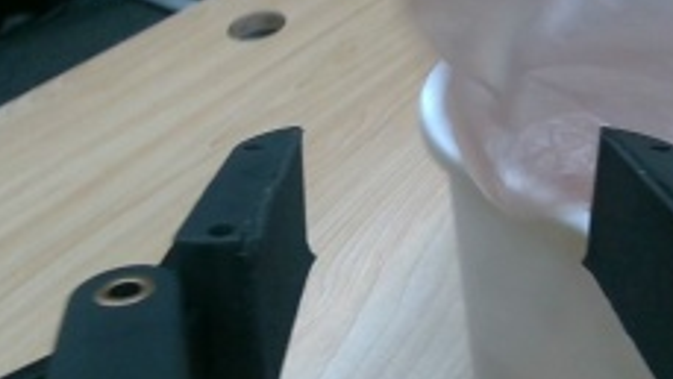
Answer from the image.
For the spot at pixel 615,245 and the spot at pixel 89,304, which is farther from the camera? the spot at pixel 615,245
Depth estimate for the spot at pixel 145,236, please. 14.7 in
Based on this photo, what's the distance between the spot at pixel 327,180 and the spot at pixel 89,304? 12.3 in
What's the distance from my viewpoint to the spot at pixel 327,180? 15.1 in
